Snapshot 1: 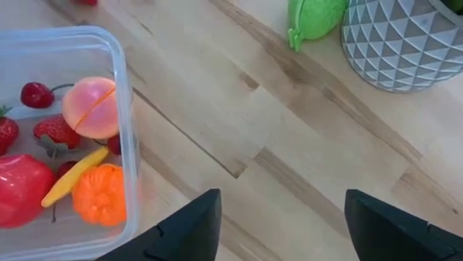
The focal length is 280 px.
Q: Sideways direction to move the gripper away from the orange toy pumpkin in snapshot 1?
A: right
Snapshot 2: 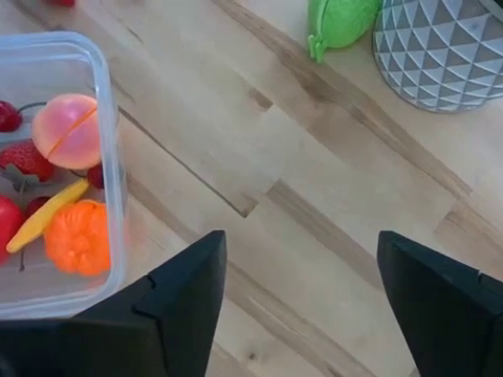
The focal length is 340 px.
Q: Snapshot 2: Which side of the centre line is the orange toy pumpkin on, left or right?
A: left
